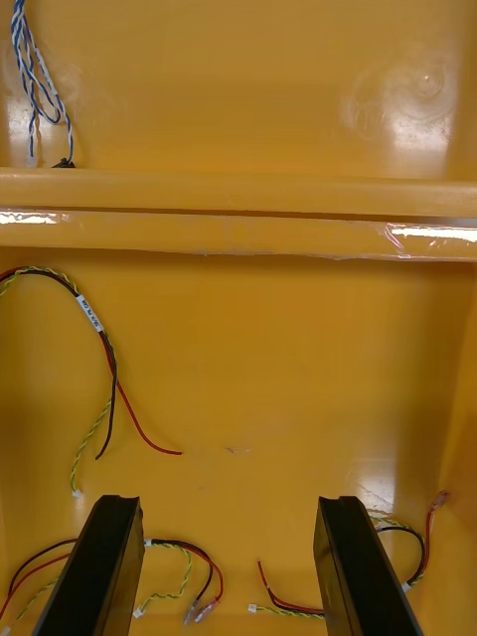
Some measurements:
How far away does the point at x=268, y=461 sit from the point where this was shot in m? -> 0.261 m.
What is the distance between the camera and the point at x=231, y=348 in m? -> 0.243 m.
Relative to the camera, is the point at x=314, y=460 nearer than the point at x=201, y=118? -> No.
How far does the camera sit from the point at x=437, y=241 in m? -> 0.167 m.
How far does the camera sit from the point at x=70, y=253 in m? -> 0.227 m.
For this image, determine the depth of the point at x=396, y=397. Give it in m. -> 0.254 m.
